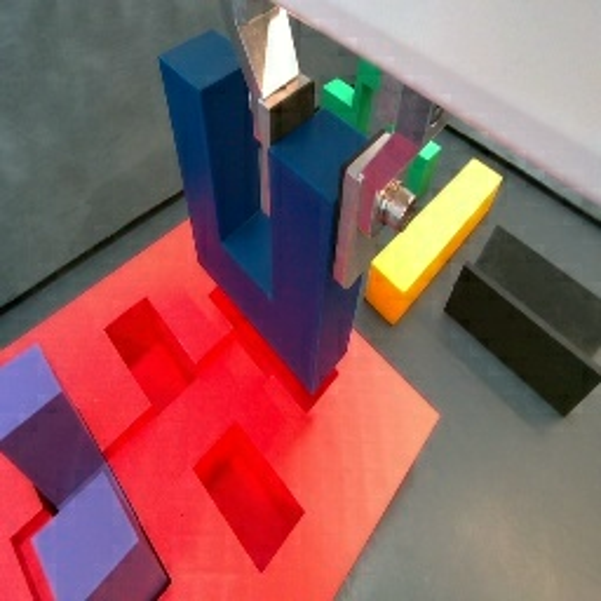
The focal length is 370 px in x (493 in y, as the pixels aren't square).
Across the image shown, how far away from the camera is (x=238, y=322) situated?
29.9 centimetres

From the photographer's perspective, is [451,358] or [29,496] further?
[451,358]

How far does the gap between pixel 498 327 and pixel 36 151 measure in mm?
430

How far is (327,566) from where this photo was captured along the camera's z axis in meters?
0.19

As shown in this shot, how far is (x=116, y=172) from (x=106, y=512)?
11.55 inches

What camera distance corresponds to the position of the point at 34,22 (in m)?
0.33

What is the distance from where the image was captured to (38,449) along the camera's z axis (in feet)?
0.58

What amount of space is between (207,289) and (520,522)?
262mm

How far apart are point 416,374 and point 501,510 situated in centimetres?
9.7

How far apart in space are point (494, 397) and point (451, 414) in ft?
0.14

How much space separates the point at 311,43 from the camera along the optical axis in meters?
0.51

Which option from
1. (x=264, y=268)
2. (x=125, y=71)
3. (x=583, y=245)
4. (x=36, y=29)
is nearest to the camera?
(x=264, y=268)

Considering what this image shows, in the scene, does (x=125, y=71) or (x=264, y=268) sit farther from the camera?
(x=125, y=71)

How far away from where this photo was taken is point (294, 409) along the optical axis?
23.7cm

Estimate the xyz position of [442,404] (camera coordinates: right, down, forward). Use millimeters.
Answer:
(125, 64, 306)

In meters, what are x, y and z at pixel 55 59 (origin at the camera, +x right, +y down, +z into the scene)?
(-0.221, -0.169, 0.338)

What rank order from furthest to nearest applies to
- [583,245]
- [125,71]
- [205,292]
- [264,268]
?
[583,245], [125,71], [205,292], [264,268]

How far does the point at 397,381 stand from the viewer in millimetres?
251

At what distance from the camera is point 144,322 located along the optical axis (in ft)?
0.93

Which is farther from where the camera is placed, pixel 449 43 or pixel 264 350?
pixel 264 350

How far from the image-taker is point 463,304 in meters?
0.34

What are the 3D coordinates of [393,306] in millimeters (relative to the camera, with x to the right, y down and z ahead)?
(90, 2, 331)
